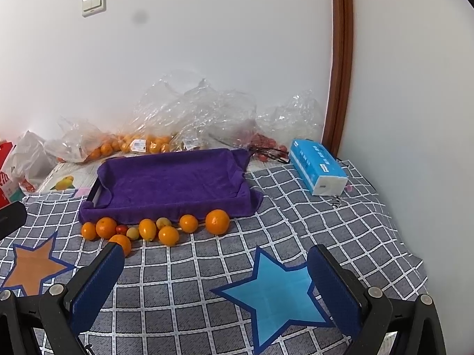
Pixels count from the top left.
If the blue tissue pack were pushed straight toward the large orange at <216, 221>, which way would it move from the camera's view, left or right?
left
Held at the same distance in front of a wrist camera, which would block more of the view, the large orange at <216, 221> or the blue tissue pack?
the blue tissue pack
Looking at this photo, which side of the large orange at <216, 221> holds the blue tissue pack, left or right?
right
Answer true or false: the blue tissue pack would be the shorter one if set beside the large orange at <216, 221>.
false
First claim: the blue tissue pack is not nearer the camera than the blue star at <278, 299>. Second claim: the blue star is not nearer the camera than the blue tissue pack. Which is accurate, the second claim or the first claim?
the first claim
